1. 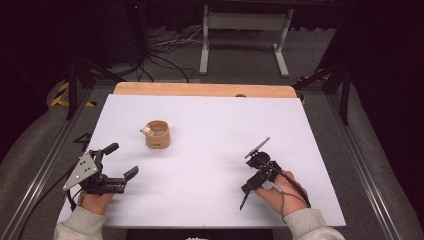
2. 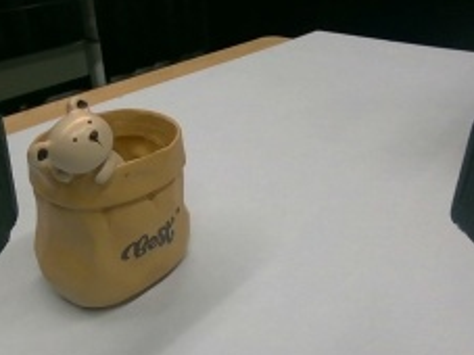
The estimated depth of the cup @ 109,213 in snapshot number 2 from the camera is 0.207 meters.
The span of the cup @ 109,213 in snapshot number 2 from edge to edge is 0.072 meters.
